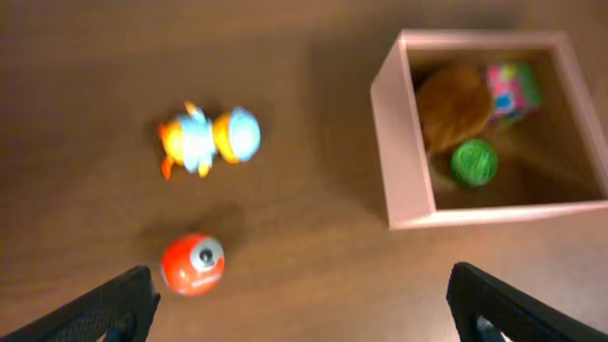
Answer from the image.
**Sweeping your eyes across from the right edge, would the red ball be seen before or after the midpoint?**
after

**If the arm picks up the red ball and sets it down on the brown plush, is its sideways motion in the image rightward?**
yes

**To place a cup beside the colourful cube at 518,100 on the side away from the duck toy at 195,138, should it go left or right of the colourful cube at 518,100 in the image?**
right

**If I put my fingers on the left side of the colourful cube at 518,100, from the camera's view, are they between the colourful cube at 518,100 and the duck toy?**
yes

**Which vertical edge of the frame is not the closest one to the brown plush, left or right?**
left

